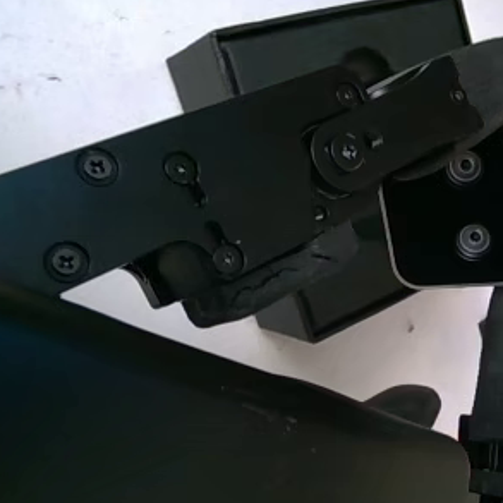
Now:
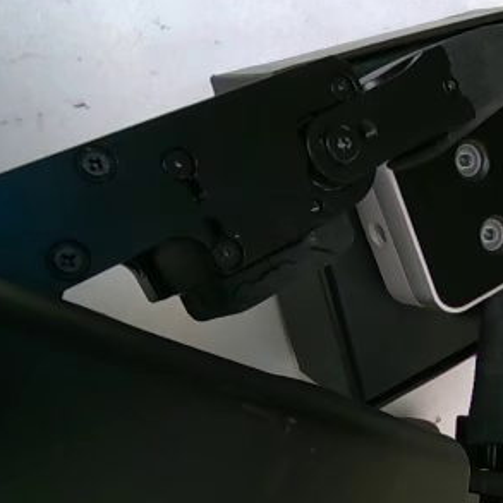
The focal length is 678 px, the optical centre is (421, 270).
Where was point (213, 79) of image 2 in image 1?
[169, 61]
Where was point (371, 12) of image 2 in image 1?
[301, 12]
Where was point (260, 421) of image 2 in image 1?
on the gripper
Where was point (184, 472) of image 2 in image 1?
on the gripper
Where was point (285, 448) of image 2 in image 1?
on the gripper
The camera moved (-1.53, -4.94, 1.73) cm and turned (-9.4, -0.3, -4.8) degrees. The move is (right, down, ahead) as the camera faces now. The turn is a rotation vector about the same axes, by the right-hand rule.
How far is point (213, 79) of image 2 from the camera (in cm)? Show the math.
Same point in image 1: (169, 61)
Lens distortion: small
With the camera's turn undone = (169, 61) rotated by (9.4, 0.3, 4.8) degrees = (180, -90)
Parallax in y = -90 - 79 = -169 px
Pixels from centre = -90 - 270 = -360 px
Depth = (focal length * move down - pixels from centre * move ahead) / parallax = (678 * (-4.94) - (-360) * 1.73) / (-169) = (-3349.32 - (-622.8)) / (-169) = -2726.52 / (-169) = 16.1 cm
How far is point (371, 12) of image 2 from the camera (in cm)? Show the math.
Same point in image 1: (301, 12)
Lens distortion: small
With the camera's turn undone = (301, 12) rotated by (9.4, 0.3, 4.8) degrees = (324, -135)
Parallax in y = -135 - 12 = -147 px
Pixels from centre = -135 - 270 = -405 px
Depth = (focal length * move down - pixels from centre * move ahead) / parallax = (678 * (-4.94) - (-405) * 1.73) / (-147) = (-3349.32 - (-700.65)) / (-147) = -2648.67 / (-147) = 18.0 cm
